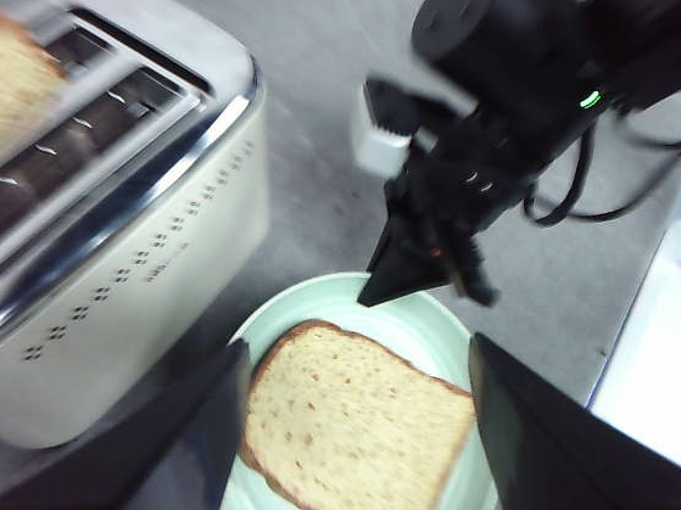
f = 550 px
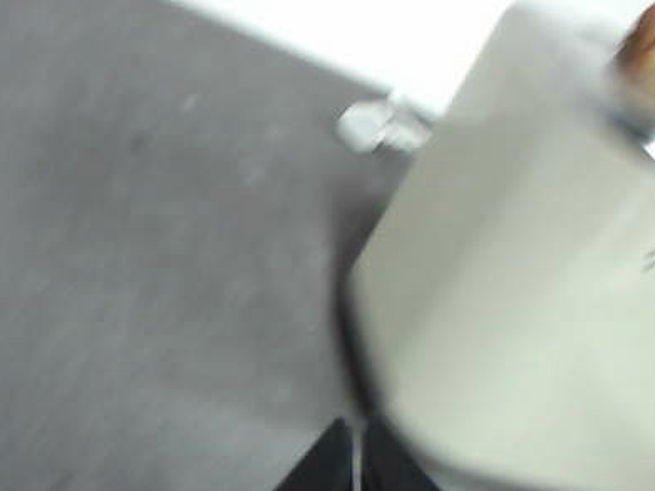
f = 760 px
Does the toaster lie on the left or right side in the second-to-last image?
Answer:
Left
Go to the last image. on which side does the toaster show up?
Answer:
Right
